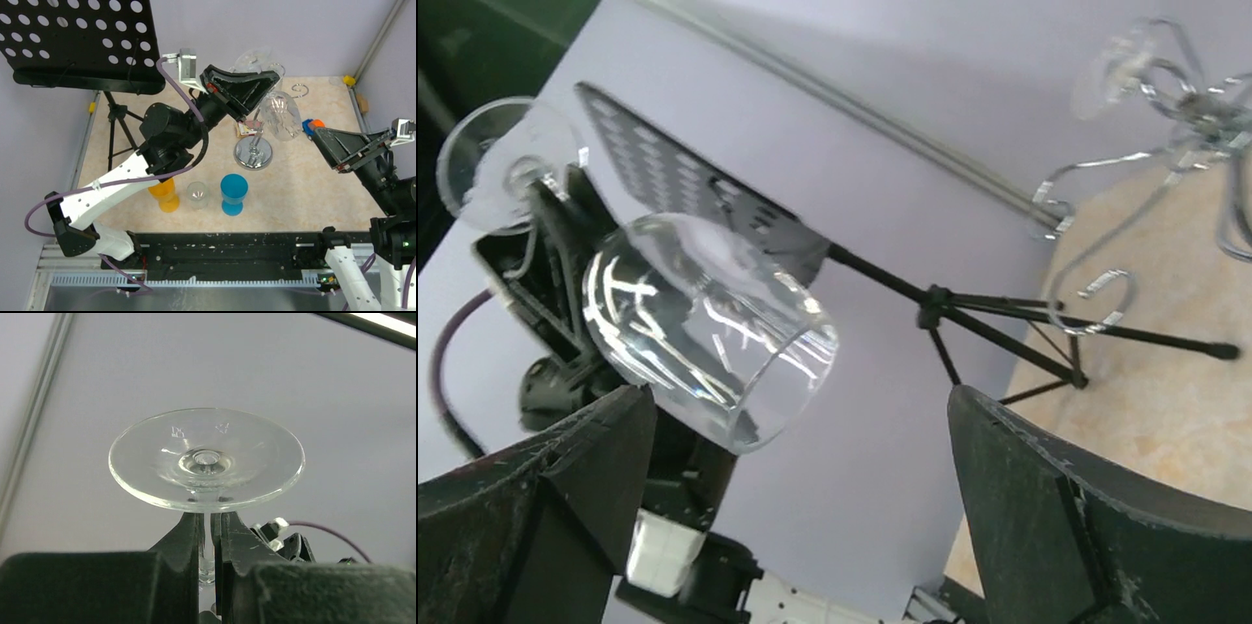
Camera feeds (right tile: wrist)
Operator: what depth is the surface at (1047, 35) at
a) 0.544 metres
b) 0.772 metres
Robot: b
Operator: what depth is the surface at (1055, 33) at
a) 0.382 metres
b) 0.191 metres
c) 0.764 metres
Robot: c
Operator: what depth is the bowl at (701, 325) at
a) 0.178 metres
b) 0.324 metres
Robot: a
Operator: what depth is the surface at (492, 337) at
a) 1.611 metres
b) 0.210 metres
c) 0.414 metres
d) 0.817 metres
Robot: d
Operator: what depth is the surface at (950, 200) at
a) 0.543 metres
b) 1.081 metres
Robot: b
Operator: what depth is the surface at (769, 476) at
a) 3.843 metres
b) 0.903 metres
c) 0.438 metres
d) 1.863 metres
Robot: b
